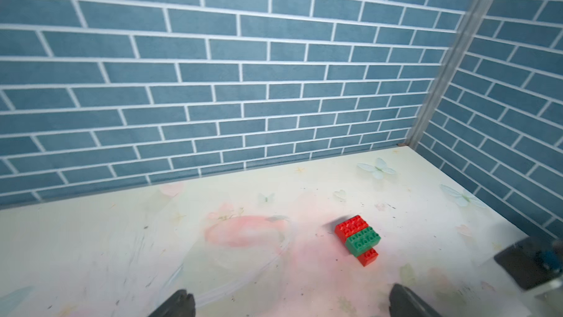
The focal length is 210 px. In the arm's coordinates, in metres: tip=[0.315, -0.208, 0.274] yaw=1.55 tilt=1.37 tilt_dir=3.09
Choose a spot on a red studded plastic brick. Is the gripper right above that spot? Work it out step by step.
Red studded plastic brick: pixel (354, 224)
Going straight down, the gripper lands: below the image
Gap right in the image ≈ 0.159 m
Gap up in the image ≈ 0.226 m
Image right, in the arm's axes = (cos(yaw), sin(yaw)) = (cos(1.55), sin(1.55)) = (0.021, 1.000)
Image up, in the arm's axes = (-sin(yaw), cos(yaw)) = (-1.000, 0.021)
Move = gap right × image right + gap up × image up = 0.159 × (0.021, 1.000) + 0.226 × (-1.000, 0.021) = (-0.223, 0.164) m
Target = tip + move = (0.315, -0.208) + (-0.223, 0.164) = (0.092, -0.044) m
Length of the move = √((-0.223)² + 0.164²) = 0.277 m
Lined up (within 0.02 m)? 0.277 ≥ 0.02, so no
